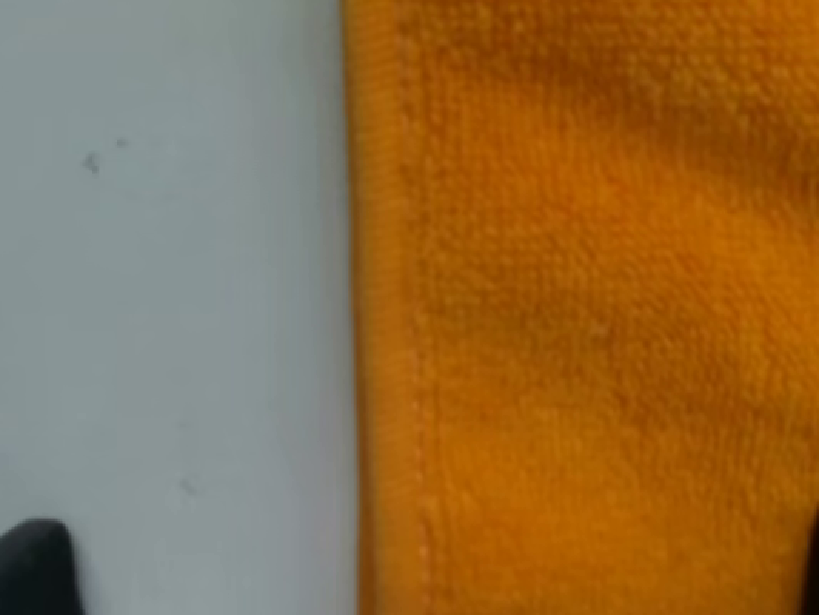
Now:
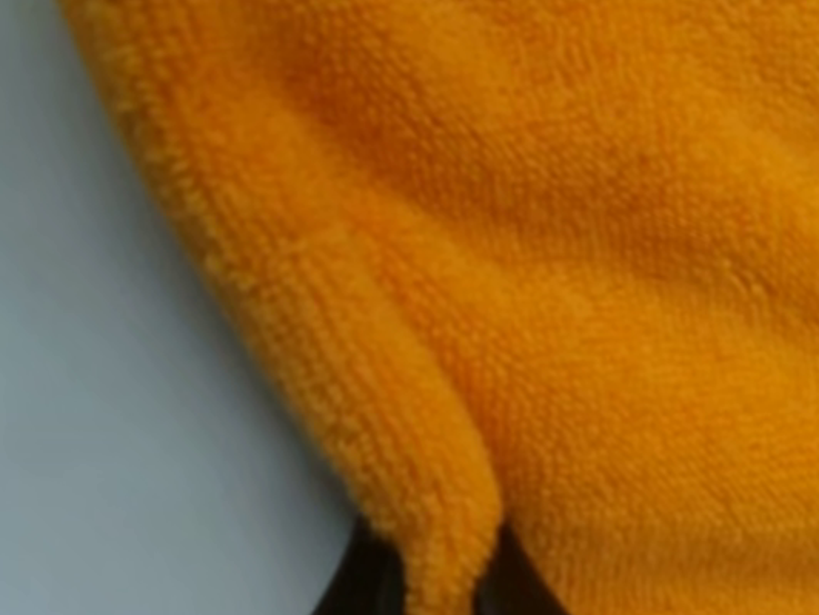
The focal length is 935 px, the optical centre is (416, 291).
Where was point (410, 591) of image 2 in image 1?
on the gripper
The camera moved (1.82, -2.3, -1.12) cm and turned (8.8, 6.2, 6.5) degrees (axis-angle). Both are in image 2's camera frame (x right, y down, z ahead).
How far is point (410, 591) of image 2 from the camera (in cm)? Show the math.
Match in image 1: it moves with the camera, so can't triangulate
Depth: about 9.3 cm
